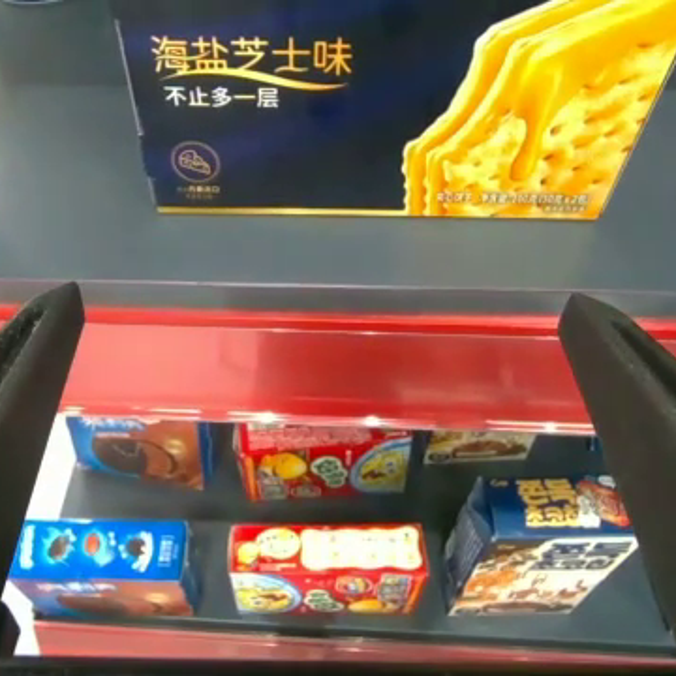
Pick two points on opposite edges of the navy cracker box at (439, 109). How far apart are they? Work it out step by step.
Actual size ~ 14.9 cm
Endpoints: (136, 109), (650, 109)
Size in the image = 650 - 136 = 514 px
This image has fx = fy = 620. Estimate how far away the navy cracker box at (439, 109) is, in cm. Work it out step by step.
Depth = focal length * actual size / size in the image = 620 * 14.9 / 514 = 18.0 cm
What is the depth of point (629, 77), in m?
0.167
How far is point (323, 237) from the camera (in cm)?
20.4
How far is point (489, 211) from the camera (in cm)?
20.5
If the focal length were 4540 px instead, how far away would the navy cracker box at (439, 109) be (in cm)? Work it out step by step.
Depth = focal length * actual size / size in the image = 4540 * 14.9 / 514 = 131.6 cm
